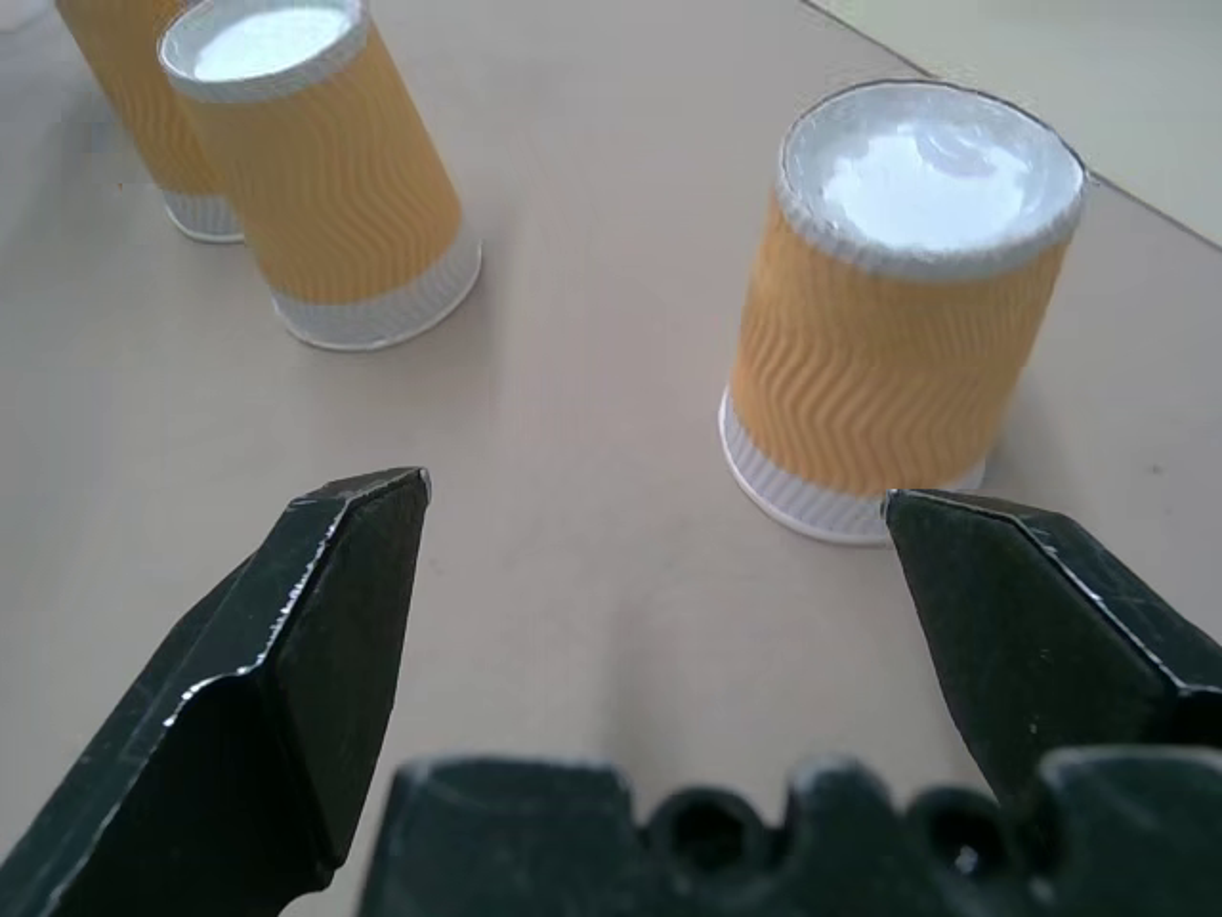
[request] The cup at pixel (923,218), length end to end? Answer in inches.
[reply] 4.1 inches
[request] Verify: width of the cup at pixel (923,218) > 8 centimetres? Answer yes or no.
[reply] no
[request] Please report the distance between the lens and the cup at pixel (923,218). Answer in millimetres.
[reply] 137 millimetres
